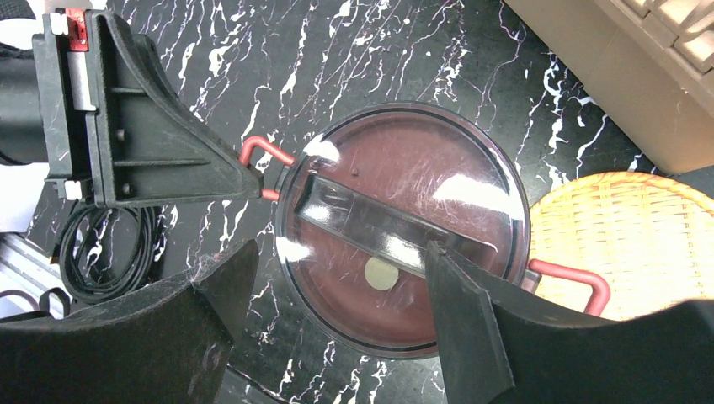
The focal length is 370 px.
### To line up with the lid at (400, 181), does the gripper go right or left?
Right.

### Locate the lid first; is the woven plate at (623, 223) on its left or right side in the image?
Right.

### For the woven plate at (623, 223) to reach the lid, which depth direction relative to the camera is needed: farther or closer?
Closer.

